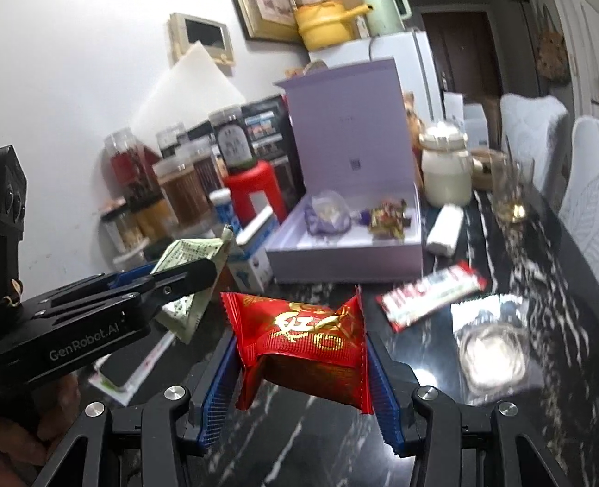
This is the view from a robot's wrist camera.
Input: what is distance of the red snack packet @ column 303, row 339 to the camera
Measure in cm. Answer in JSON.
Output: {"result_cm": 10.6}
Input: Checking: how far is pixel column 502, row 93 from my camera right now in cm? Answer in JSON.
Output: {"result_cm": 265.3}
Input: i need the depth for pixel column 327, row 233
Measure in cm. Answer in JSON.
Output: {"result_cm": 52.2}
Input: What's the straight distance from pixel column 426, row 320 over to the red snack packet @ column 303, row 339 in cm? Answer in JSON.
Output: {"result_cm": 24.0}
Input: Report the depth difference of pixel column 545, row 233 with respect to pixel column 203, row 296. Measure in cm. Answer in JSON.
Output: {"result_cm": 17.9}
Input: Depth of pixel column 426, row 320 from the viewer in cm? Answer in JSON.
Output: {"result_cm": 29.3}
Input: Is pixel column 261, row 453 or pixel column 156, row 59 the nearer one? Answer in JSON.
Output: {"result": "pixel column 261, row 453"}
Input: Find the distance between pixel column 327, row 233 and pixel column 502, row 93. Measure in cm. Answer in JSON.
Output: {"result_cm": 389.6}
